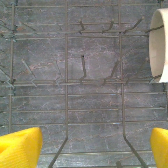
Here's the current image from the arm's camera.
> Using depth, how far is point (x=64, y=99) from point (x=146, y=108)? [cm] Answer in a sentence.
The direct distance between point (x=64, y=99) and point (x=146, y=108) works out to 17.8 centimeters.
> Using depth, how far is the dish rack located at (x=66, y=105) from point (x=155, y=32)? [cm] Answer in a sentence.
The direct distance between the dish rack located at (x=66, y=105) and point (x=155, y=32) works out to 22.1 centimeters.
> Using depth, how far is point (x=132, y=8) from point (x=17, y=135)? [cm] Answer in a sentence.
The direct distance between point (x=132, y=8) and point (x=17, y=135) works out to 34.3 centimeters.
> Using depth, how far is point (x=148, y=116) from point (x=3, y=64)? [cm] Answer in a sentence.
The direct distance between point (x=148, y=116) and point (x=3, y=64) works out to 34.1 centimeters.
